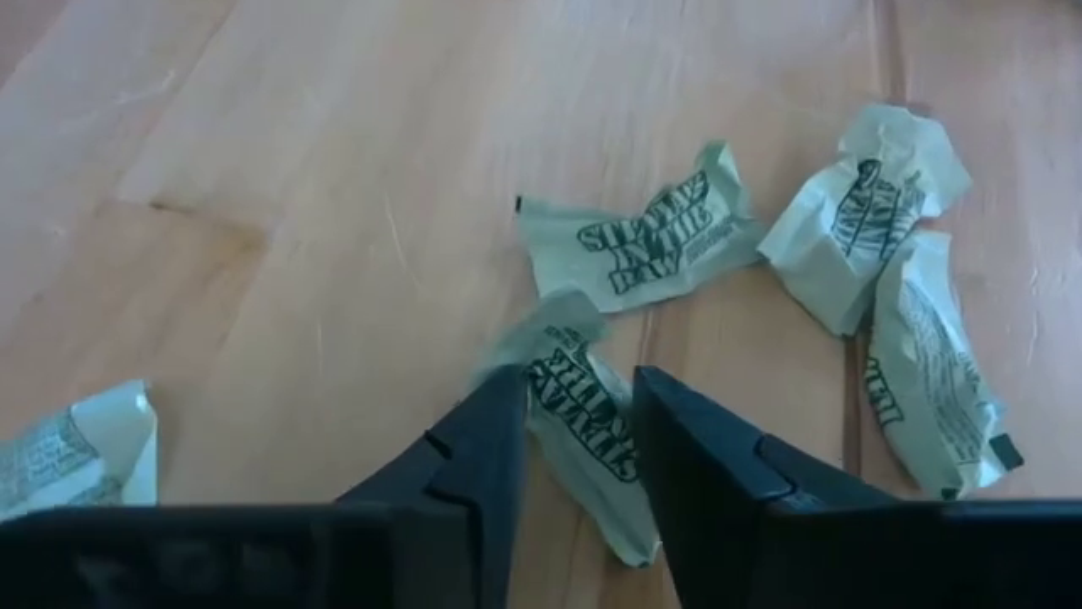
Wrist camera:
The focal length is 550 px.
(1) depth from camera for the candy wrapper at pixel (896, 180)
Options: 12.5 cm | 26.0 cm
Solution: 12.5 cm
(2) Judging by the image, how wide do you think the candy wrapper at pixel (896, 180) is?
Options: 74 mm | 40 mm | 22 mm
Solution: 22 mm
